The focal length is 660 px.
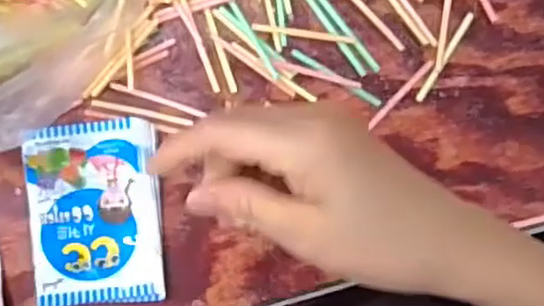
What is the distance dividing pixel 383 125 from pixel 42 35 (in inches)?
8.40

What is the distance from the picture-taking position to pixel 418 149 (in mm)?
414

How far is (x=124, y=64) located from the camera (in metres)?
0.39

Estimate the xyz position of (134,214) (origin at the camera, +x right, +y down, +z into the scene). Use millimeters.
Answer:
(-81, 37, 386)

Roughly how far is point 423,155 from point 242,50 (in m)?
0.13

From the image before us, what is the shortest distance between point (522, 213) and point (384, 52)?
0.415 feet

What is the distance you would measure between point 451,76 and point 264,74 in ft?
0.38

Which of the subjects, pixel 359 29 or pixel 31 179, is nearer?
pixel 31 179

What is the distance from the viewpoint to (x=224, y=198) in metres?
0.29

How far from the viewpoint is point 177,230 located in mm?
395

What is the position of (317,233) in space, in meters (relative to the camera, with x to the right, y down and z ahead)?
(0.018, 0.033, 0.278)

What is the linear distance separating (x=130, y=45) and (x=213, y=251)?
0.440 feet

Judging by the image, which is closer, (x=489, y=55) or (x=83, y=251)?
(x=83, y=251)

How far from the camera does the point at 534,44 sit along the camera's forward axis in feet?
1.40

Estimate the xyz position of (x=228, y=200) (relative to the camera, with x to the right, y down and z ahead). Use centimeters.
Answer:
(-1.9, 2.1, 29.5)

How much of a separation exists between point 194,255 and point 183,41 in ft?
0.43

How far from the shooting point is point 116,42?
1.274 ft

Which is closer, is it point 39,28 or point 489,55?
point 39,28

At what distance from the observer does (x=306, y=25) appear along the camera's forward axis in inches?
16.27

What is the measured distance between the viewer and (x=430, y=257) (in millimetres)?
276

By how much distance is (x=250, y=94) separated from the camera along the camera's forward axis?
1.341ft
